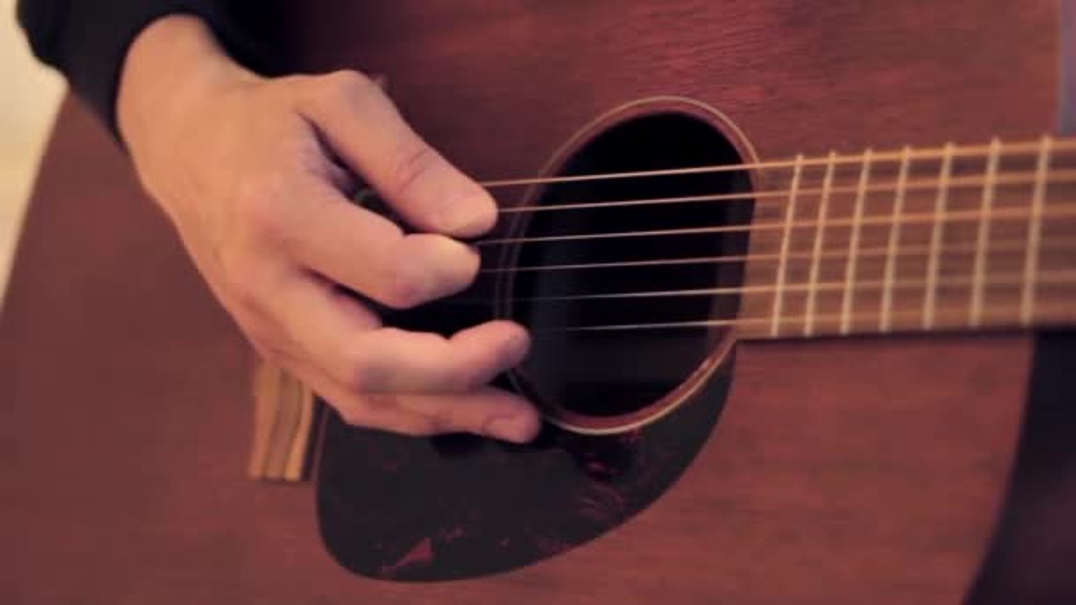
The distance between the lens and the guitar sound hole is five hundred thirty-eight millimetres.
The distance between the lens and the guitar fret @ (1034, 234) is three hundred ninety-four millimetres.
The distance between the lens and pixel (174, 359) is six hundred ten millimetres.
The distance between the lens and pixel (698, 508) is four hundred forty millimetres.
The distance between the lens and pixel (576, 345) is five hundred thirty-one millimetres.
